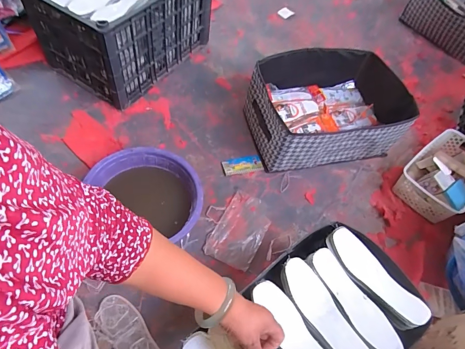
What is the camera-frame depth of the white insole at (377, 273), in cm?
64.1
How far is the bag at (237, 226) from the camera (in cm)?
87.3
